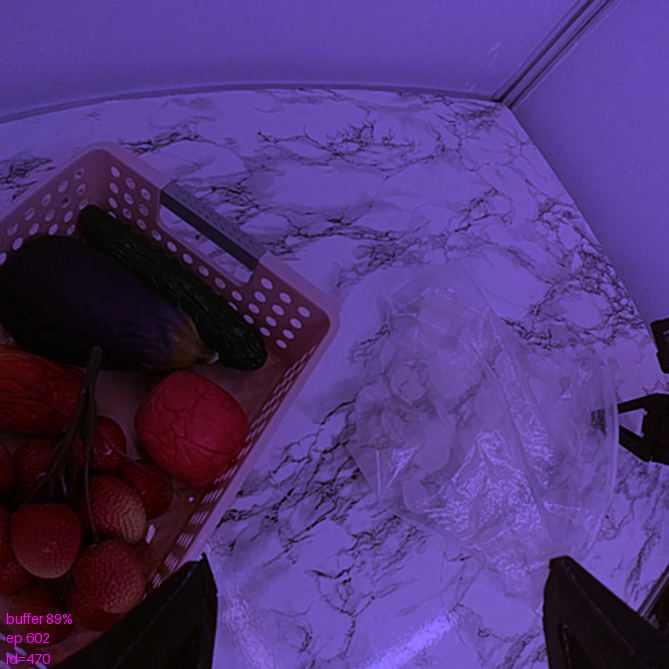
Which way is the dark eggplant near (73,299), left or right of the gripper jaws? Left.
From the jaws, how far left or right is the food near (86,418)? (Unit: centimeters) Left by 14.6 centimeters.
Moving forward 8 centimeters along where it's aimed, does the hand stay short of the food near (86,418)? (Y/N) Y.
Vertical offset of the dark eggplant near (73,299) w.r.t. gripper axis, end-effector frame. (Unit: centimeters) Up by 1.4 centimeters.
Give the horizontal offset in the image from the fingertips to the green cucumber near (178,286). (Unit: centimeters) Left by 13.1 centimeters.
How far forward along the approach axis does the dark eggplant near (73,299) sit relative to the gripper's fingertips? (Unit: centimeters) 15.6 centimeters.
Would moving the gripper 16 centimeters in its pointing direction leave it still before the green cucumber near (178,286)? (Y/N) Y.
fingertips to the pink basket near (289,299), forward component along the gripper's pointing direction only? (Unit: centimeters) 21.3 centimeters.
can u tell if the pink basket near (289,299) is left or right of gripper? Left.
